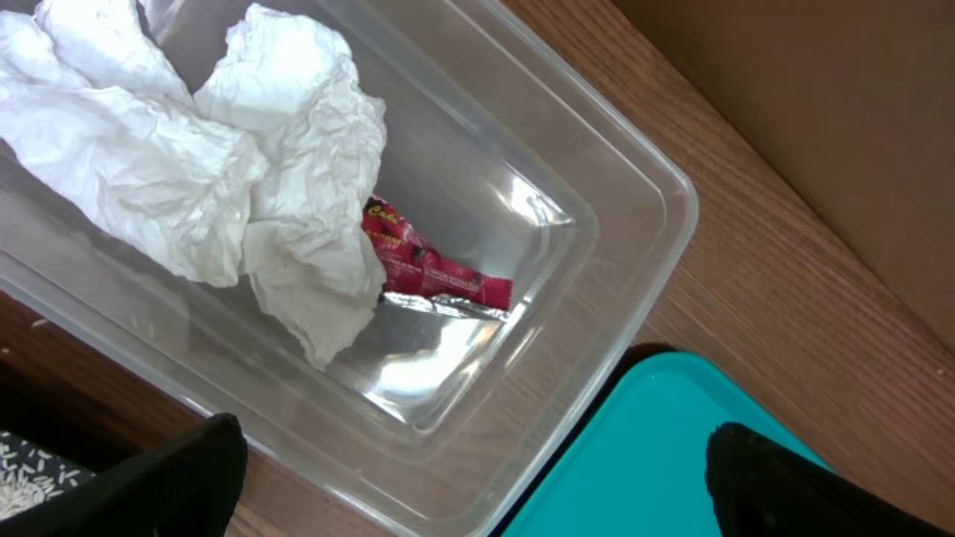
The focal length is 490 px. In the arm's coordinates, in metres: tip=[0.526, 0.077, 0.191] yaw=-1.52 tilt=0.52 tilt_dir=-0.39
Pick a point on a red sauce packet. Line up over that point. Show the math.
Red sauce packet: at (426, 275)
Spot straight below the gripper: (398, 330)
Error right in the image ≈ 0.012 m
Error up in the image ≈ 0.032 m
Image right, in the arm's axes = (cos(yaw), sin(yaw)) = (cos(-1.52), sin(-1.52)) = (0.051, -0.999)
Image up, in the arm's axes = (-sin(yaw), cos(yaw)) = (0.999, 0.051)
Move = error right × image right + error up × image up = 0.012 × (0.051, -0.999) + 0.032 × (0.999, 0.051) = (0.033, -0.010) m
Goal = tip + move = (0.526, 0.077) + (0.033, -0.010) = (0.559, 0.067) m
Distance to move = √(0.033² + (-0.010)²) = 0.034 m
Lined up already (within 0.02 m)? 0.034 ≥ 0.02, so no
